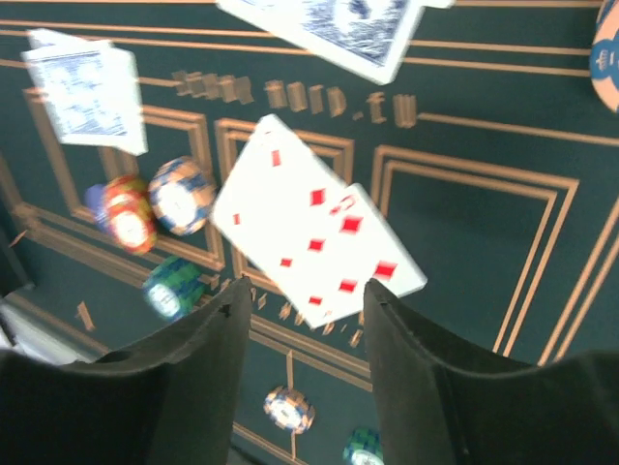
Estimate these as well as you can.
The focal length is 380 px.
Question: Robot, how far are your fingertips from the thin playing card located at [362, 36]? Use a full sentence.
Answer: The separation between the fingertips and the thin playing card located at [362, 36] measures 0.102 metres.

